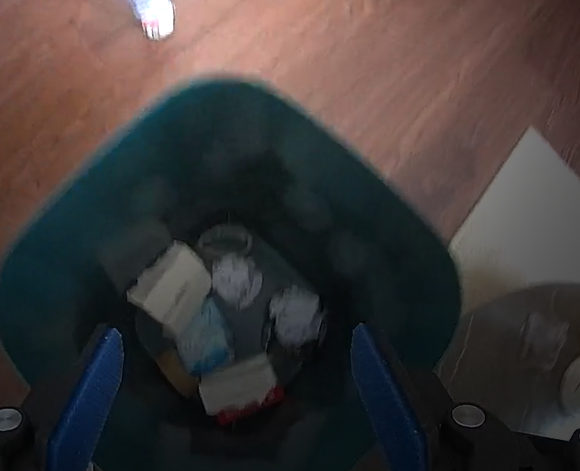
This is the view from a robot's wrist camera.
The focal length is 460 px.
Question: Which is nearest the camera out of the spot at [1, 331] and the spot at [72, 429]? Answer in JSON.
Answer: {"answer": "spot at [72, 429]"}

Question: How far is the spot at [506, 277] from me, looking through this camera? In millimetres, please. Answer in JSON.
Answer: {"answer_mm": 539}

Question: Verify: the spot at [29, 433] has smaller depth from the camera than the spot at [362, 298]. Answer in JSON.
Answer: {"answer": true}

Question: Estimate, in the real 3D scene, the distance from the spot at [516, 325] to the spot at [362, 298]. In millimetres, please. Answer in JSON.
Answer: {"answer_mm": 159}

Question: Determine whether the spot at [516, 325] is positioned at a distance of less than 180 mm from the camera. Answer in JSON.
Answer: {"answer": false}

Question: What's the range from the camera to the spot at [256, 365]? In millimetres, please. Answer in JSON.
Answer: {"answer_mm": 444}

